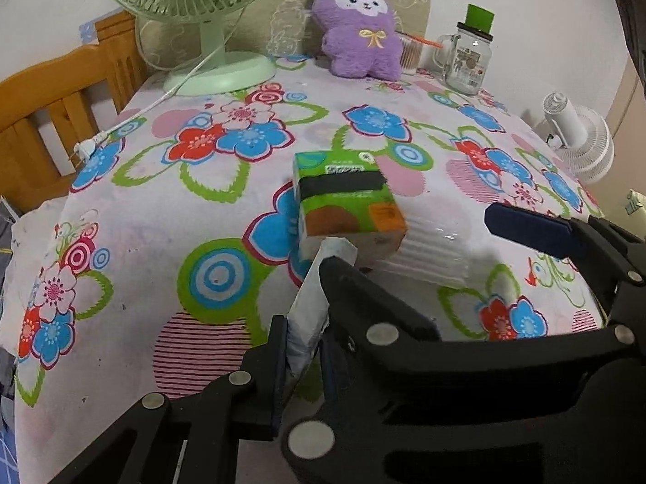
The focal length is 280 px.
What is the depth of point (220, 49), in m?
0.309
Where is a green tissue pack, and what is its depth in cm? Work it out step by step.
Location: (345, 202)
Edges: (298, 211), (397, 203)
Apparent size = √((397 − 298)² + (211 − 203)²) = 99 px
Real size ≈ 5.3 cm
Depth = focal length × real size ÷ apparent size = 280 × 5.3 ÷ 99 = 15.0 cm
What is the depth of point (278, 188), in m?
0.201
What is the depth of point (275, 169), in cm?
21.4
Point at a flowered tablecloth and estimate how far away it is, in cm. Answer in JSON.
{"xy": [206, 189], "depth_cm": 19.8}
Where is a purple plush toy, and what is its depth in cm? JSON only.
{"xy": [361, 29], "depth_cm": 31.3}
